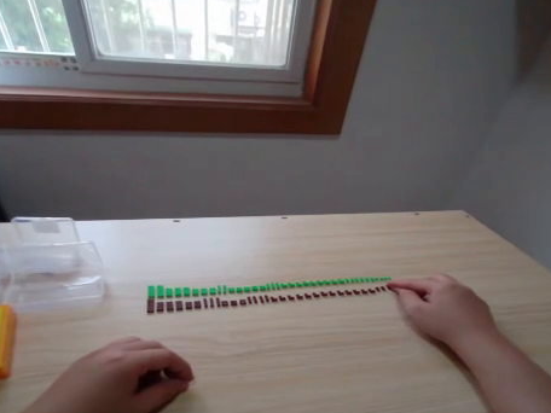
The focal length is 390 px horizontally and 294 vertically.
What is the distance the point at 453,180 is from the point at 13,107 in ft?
4.11

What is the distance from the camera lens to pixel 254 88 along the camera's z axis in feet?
3.80

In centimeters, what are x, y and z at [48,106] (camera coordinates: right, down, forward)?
(-54.1, -30.6, 99.2)

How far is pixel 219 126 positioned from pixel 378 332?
94.3 cm

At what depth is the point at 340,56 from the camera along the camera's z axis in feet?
3.51

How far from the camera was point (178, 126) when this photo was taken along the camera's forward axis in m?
1.13

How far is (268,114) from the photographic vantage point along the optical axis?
1158 mm

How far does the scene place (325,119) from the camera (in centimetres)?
119.6

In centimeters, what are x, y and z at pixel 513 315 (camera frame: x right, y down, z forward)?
(29.8, 18.1, 45.8)

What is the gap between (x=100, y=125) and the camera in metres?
1.08

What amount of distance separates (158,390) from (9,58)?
3.713 ft

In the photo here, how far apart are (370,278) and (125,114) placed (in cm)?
86.8

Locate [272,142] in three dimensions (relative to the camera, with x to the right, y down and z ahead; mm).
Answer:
(-8, -246, 1239)

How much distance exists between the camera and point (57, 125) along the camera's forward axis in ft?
3.41

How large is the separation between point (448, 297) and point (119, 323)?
0.36m

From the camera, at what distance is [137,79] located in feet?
3.46

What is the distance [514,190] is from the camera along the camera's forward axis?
117.8cm
